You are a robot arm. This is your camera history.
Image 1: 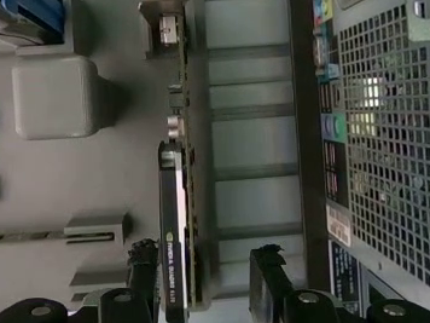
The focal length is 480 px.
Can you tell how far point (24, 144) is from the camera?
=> ~11.8 inches
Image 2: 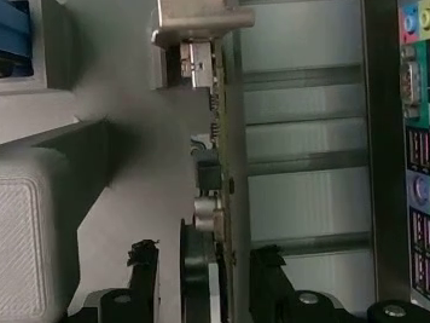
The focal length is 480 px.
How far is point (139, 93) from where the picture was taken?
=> ~8.3 inches
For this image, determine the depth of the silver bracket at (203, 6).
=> ~3.7 inches
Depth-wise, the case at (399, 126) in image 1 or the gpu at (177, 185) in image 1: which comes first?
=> The case
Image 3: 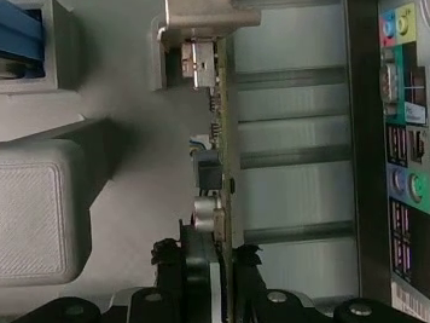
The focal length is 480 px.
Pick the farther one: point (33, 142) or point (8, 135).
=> Point (8, 135)
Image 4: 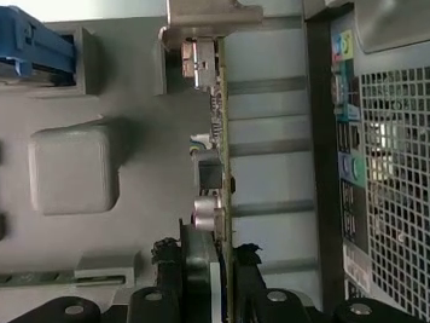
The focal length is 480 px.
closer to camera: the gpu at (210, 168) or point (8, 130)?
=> The gpu at (210, 168)
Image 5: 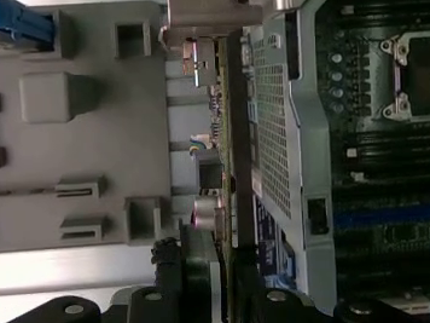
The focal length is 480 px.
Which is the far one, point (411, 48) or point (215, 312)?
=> Point (411, 48)
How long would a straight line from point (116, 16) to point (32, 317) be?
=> ~13.2 inches
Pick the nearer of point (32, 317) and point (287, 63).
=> Point (32, 317)
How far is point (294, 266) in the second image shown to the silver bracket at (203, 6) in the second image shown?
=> ~6.7 inches
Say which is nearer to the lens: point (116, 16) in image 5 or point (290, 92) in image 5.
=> Point (290, 92) in image 5
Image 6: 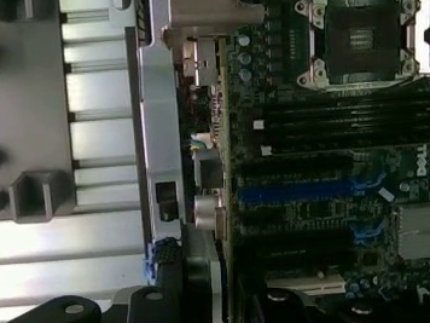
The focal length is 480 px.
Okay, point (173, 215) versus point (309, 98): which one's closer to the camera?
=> Point (173, 215)
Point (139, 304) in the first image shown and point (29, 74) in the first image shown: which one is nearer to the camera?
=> Point (139, 304) in the first image shown
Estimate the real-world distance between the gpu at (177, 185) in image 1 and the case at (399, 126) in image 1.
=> ~4.1 inches
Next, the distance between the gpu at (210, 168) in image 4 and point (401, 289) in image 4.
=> ~5.1 inches
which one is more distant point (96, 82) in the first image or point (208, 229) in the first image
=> Point (208, 229) in the first image
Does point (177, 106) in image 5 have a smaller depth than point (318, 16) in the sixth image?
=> No
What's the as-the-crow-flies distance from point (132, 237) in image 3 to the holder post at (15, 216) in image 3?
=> ~5.9 inches
